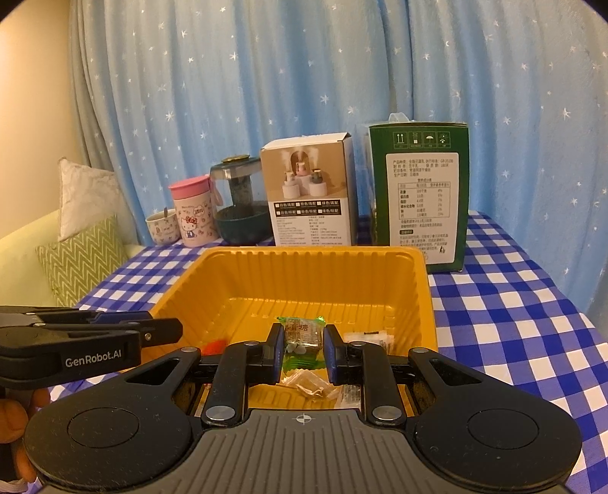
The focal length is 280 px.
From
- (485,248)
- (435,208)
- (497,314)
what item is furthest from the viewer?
(485,248)

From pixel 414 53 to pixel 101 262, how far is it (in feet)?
4.215

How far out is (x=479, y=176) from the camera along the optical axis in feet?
1.834

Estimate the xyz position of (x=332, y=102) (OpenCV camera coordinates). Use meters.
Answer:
(0.078, -0.418, 0.652)

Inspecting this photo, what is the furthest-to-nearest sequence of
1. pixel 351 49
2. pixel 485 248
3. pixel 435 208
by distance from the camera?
pixel 351 49 → pixel 485 248 → pixel 435 208

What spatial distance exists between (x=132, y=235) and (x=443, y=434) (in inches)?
56.76

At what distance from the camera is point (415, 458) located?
0.042 m

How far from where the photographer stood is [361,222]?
0.548 metres

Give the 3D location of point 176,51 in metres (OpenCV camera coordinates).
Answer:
(-0.428, -0.722, 0.695)

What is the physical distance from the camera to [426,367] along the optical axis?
7.6cm

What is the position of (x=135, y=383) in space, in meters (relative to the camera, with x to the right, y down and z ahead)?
(-0.045, 0.032, 0.062)

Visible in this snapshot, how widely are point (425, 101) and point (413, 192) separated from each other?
361 mm

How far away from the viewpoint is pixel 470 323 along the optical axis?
274 millimetres

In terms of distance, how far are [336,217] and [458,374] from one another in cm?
38.5

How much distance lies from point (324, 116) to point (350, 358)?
72.7 centimetres

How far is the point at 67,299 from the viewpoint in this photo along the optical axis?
0.867 meters

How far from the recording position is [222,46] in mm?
622

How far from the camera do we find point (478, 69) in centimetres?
43.2

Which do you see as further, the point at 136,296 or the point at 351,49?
the point at 351,49

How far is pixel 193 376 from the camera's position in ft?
0.263

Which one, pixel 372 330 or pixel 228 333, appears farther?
pixel 228 333

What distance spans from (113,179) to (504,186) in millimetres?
1545
